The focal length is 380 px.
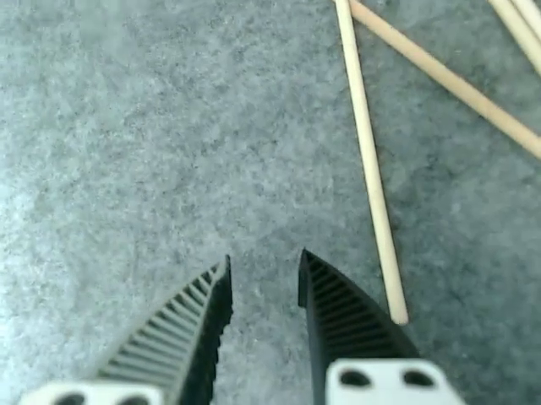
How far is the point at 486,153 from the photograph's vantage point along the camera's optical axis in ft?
0.468

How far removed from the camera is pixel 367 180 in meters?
0.146

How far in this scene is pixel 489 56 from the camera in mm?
150

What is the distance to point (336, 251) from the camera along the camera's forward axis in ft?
0.473

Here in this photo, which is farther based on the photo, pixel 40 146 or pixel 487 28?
pixel 40 146

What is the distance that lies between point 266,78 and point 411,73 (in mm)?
59

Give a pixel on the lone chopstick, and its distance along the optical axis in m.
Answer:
(371, 169), 0.146 m

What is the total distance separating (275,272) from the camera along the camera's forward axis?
5.76 inches

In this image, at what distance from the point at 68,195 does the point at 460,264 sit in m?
0.161

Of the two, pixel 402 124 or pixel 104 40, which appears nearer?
pixel 402 124

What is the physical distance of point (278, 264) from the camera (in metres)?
0.147

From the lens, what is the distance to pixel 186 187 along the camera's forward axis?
0.159m

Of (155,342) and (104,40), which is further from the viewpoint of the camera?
(104,40)

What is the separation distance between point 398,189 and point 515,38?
77 mm

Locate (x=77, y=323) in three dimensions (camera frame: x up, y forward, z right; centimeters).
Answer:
(-4.8, 15.5, -7.7)

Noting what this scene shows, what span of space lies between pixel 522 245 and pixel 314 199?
0.246ft

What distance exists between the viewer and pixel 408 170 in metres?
0.146

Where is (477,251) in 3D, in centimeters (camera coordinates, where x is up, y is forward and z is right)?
(-1.7, 13.6, 7.4)
